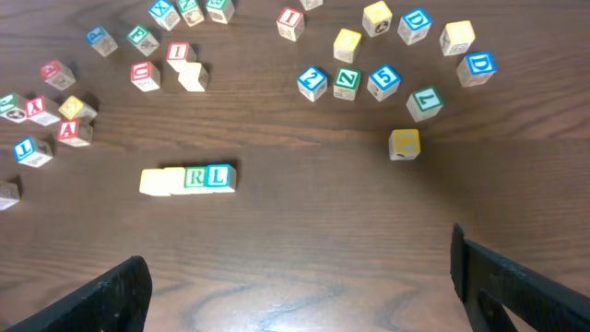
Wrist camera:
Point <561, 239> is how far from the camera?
33.8 centimetres, roughly.
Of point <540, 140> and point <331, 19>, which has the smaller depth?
Point <540, 140> is in front.
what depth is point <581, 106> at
Roughly 37.7 centimetres.
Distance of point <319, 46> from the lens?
Its depth is about 45.1 centimetres.
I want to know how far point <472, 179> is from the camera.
Point <472, 179> sits about 37.0 centimetres away.
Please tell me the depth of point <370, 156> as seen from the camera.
Around 39.4 centimetres.
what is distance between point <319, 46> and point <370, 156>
18.7 centimetres or so.
